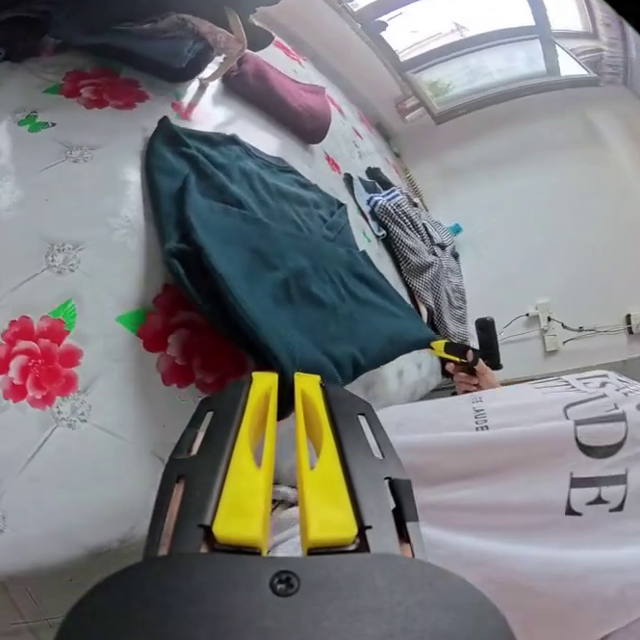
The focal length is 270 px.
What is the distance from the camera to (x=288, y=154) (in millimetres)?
584

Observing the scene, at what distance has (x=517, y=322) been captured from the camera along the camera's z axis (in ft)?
5.288

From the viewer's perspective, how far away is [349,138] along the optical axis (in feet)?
3.608

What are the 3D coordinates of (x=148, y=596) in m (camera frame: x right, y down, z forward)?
(-0.033, 0.053, 0.027)

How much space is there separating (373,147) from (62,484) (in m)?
1.841

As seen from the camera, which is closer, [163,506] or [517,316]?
[163,506]

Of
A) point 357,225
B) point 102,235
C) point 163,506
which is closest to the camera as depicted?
point 163,506

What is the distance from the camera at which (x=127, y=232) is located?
0.244 m

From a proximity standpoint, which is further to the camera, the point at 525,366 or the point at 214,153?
the point at 525,366

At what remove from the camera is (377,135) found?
180.1cm

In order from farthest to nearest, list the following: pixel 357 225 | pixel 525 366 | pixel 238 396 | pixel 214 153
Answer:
pixel 525 366
pixel 357 225
pixel 214 153
pixel 238 396

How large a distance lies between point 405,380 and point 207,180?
0.661m

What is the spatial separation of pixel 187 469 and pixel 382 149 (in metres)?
2.069

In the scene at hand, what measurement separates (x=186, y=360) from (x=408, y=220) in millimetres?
949

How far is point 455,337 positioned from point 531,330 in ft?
3.186

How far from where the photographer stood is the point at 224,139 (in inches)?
14.47

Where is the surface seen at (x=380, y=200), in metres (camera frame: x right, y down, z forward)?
(0.207, -0.406, 0.880)

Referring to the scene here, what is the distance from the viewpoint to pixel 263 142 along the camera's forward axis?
1.690 feet

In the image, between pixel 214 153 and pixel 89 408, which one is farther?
pixel 214 153

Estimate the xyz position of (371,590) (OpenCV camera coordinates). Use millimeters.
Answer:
(12, 53, 36)

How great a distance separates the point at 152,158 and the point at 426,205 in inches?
85.06

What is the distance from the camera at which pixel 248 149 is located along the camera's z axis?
0.404 m

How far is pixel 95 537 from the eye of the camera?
0.125 meters
